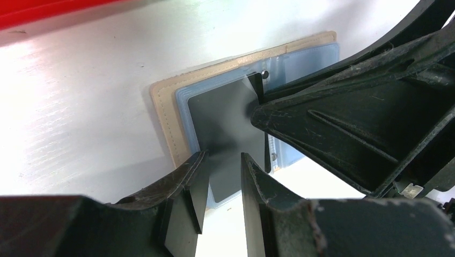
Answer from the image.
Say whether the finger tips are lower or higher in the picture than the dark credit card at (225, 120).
Lower.
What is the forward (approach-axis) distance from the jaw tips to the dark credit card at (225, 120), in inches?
0.9 in.
